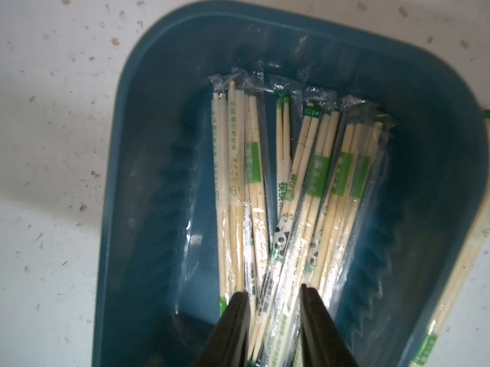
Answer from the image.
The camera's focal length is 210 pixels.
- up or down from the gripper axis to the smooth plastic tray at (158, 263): down
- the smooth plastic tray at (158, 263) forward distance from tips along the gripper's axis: 6 cm
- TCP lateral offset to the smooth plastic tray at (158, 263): 9 cm left
